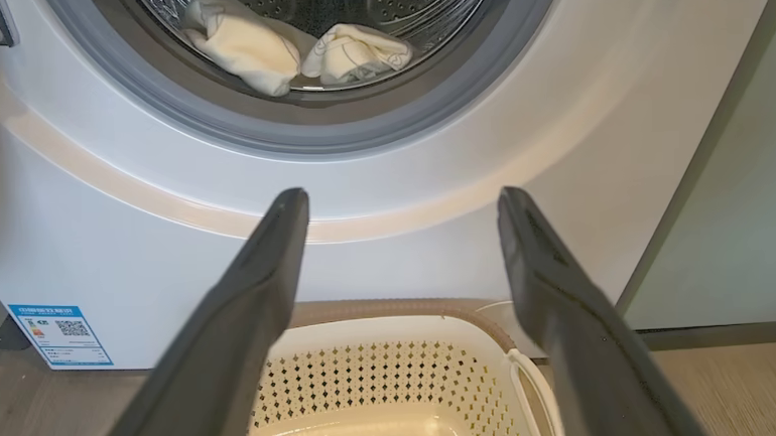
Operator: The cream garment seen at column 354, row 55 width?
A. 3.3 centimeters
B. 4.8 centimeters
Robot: B
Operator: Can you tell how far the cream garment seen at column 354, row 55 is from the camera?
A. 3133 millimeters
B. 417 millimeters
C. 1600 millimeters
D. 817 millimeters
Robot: B
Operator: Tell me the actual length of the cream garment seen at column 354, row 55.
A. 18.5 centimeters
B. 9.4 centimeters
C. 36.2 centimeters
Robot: B
